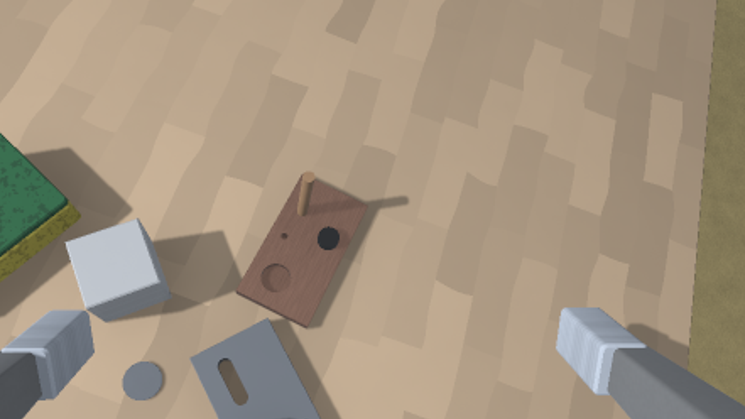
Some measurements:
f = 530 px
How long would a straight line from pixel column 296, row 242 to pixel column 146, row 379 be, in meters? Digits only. 0.13
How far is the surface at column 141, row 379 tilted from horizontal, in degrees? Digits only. 0
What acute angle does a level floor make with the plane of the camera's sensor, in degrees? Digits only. 26
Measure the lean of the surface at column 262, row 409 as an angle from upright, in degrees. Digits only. 90
